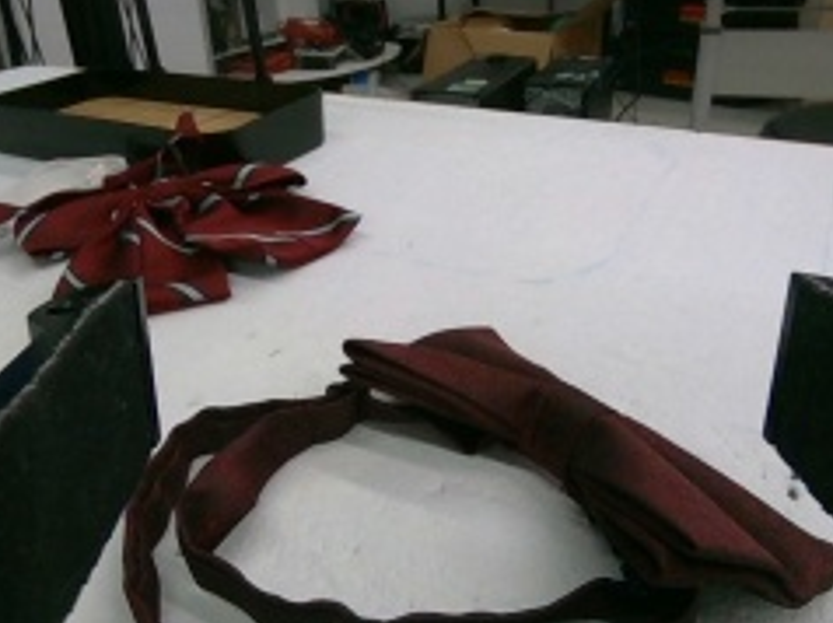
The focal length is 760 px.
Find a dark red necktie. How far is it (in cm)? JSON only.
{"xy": [698, 537], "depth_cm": 13.2}
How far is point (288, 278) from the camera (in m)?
0.289
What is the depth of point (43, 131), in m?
0.424
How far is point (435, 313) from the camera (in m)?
0.260
